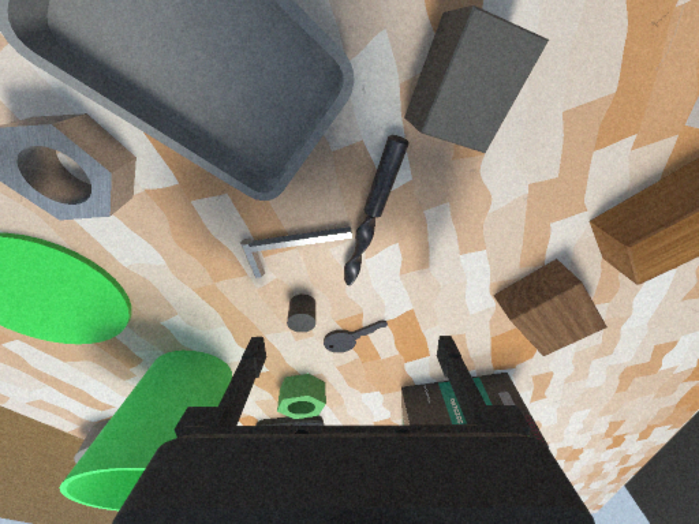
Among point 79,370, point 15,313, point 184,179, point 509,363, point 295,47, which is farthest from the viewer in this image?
point 509,363

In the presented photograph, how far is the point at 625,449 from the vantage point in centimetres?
46.3

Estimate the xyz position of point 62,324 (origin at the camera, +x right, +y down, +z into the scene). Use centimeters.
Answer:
(-19.1, 4.1, 18.9)

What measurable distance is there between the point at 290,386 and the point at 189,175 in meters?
0.188

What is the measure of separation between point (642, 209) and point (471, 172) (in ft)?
0.330

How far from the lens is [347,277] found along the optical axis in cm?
18.0

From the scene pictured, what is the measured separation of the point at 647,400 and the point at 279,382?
44.5 cm

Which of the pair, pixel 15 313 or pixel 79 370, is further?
pixel 79 370

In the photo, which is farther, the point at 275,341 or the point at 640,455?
the point at 640,455

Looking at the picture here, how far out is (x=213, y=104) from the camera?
12.0 centimetres

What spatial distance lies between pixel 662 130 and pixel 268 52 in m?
0.195

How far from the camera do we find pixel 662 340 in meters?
0.268

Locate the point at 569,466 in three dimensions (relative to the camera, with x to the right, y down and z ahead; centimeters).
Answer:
(38.4, 35.6, 49.5)

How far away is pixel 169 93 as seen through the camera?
0.116 m

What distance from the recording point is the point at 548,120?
138 millimetres

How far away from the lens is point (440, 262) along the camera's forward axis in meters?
0.187

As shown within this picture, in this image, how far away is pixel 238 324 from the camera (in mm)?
209
